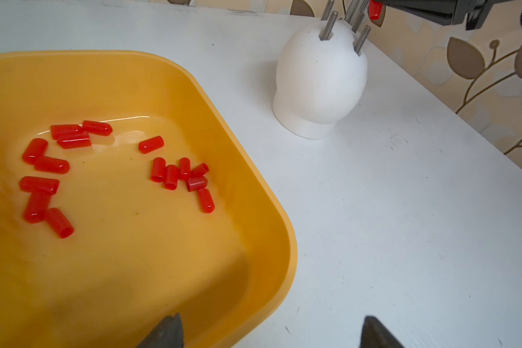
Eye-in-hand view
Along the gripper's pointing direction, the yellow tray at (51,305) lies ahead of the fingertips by 4.7 centimeters.
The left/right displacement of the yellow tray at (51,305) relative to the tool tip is 14.2 centimeters left.
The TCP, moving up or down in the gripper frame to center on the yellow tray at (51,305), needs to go 4.6 centimeters down.
